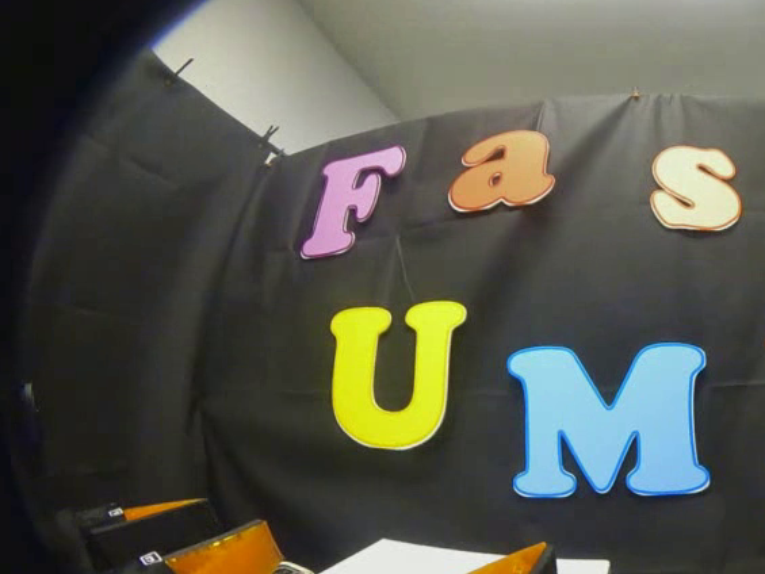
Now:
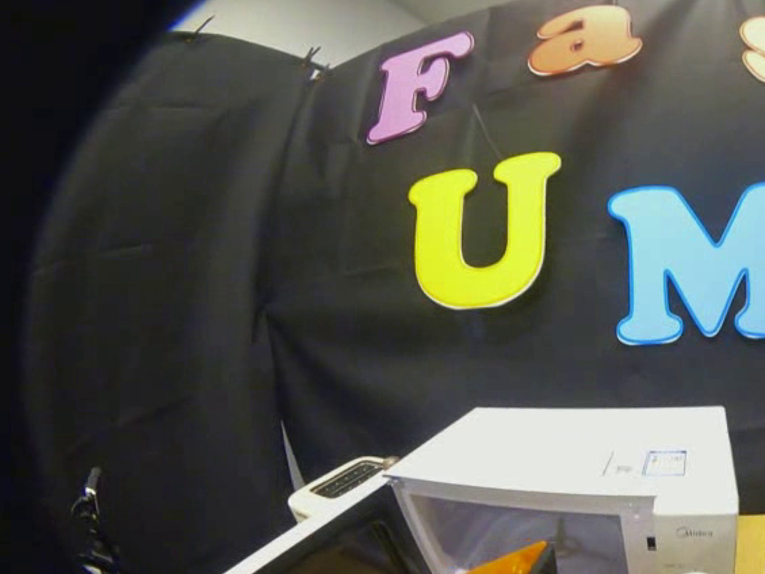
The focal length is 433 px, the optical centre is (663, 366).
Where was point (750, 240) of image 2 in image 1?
[642, 403]
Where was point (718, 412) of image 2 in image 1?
[603, 564]
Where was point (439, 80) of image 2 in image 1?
[370, 199]
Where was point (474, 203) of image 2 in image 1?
[387, 345]
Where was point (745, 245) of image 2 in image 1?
[636, 409]
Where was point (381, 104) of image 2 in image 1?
[316, 216]
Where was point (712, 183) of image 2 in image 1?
[608, 343]
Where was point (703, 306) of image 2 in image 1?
[595, 466]
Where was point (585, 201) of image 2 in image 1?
[490, 352]
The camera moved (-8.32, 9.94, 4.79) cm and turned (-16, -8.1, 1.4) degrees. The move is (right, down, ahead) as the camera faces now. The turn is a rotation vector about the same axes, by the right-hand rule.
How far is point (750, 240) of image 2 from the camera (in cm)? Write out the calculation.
In image 1: (642, 403)
Lens distortion: too large to triangulate
Estimated depth: about 72.4 cm
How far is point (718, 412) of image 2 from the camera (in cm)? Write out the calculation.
In image 1: (603, 564)
Lens distortion: too large to triangulate
Estimated depth: about 67.4 cm
